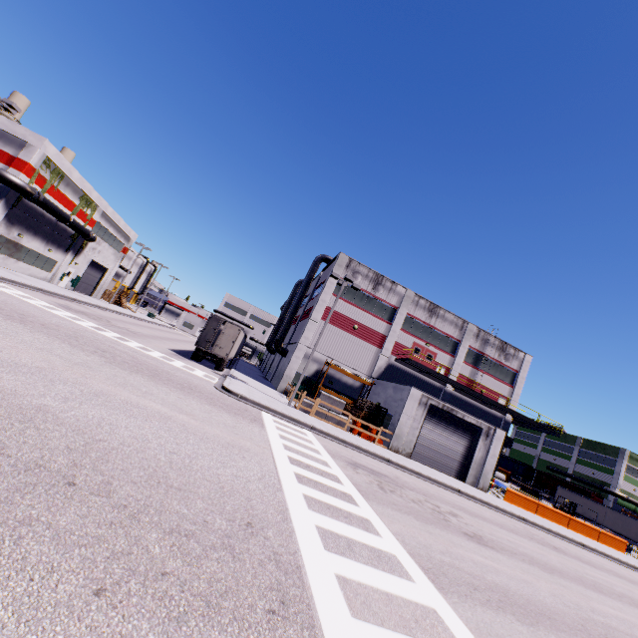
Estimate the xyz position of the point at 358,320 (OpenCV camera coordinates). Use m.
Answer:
(3.96, 0.15, 32.06)

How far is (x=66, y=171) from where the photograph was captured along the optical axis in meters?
29.5

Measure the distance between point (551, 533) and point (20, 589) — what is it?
27.0m

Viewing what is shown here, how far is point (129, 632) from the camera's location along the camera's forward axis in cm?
265

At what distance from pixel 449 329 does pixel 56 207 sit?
131 feet

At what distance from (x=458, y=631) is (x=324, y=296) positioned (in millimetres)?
27380

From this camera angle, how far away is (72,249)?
35.6 meters

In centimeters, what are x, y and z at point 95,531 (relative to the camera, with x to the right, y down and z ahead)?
(-249, 237, 354)

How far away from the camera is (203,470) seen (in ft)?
21.0

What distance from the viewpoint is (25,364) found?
25.2 ft

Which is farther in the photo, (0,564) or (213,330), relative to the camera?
(213,330)

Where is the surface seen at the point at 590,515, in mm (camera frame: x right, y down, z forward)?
(40077, 29046, 47062)

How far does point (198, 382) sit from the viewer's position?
16.5 metres

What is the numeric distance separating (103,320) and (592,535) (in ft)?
141

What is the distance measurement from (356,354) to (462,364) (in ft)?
39.0

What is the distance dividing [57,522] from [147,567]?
109 cm

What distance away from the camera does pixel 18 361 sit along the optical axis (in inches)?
302

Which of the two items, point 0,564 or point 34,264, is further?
point 34,264

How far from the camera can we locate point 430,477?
1884 cm

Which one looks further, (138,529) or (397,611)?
(397,611)

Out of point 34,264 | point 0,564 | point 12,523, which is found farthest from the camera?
point 34,264

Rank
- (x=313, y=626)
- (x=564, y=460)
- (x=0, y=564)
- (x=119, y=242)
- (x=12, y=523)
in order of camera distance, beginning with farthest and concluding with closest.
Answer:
(x=564, y=460) > (x=119, y=242) > (x=313, y=626) > (x=12, y=523) > (x=0, y=564)

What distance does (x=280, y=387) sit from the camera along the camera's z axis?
29.5 meters
